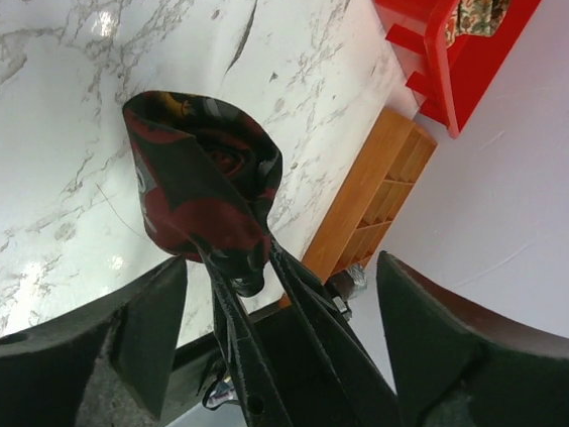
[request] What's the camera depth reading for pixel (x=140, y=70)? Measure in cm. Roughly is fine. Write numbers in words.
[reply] Twenty-one centimetres
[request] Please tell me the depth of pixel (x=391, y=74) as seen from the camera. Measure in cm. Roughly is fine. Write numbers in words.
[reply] Fifty-one centimetres
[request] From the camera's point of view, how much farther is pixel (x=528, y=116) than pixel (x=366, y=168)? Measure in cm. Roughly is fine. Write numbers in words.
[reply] Twelve centimetres
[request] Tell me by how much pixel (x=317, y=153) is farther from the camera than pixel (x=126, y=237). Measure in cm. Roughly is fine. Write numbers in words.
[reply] Eighteen centimetres
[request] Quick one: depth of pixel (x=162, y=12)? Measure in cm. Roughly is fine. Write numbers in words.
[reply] Twenty centimetres
